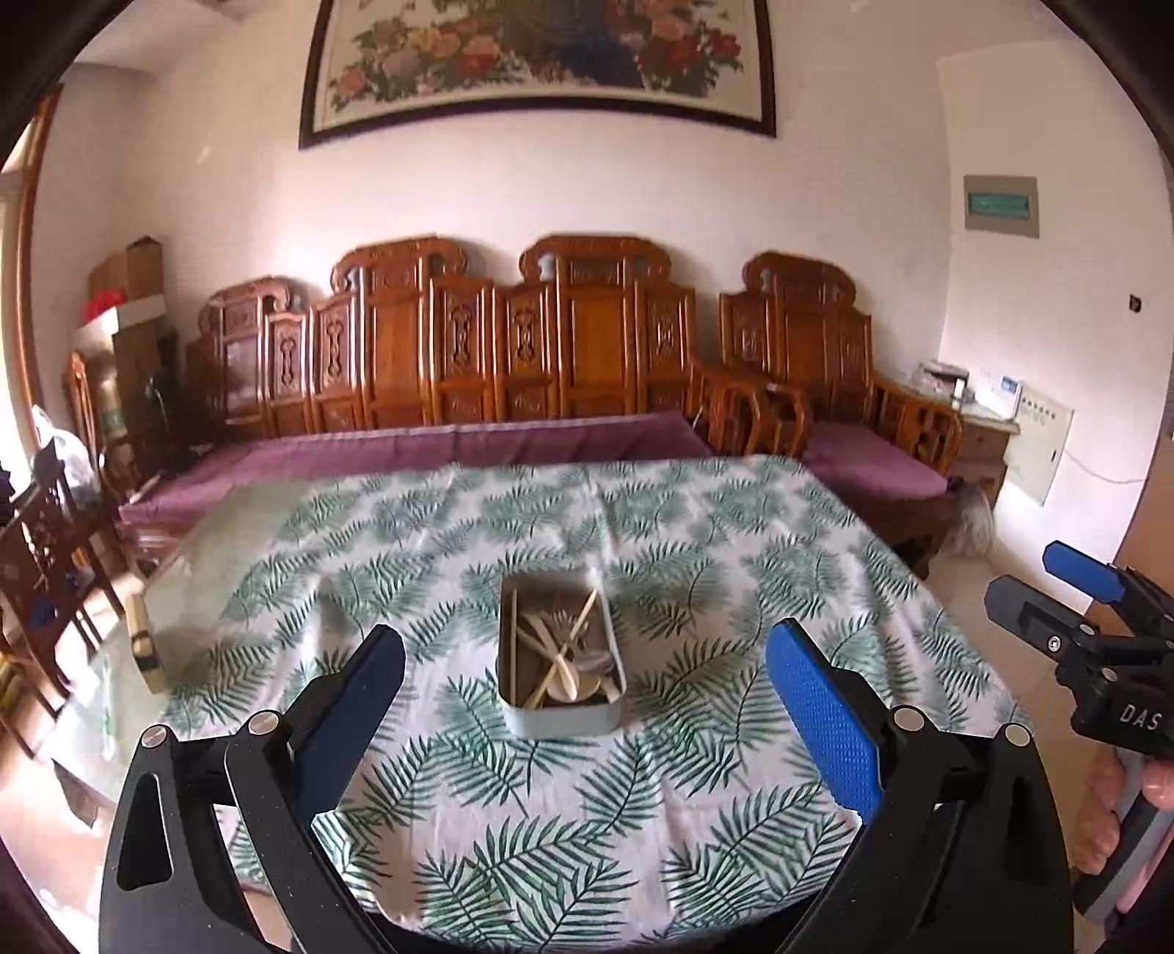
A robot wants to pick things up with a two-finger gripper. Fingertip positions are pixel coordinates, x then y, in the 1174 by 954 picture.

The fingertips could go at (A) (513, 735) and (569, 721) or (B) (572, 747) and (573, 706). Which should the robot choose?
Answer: B

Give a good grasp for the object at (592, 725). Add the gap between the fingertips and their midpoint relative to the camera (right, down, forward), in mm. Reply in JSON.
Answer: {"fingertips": [[532, 707], [552, 751]], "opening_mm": 56, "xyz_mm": [-42, 217, 388]}

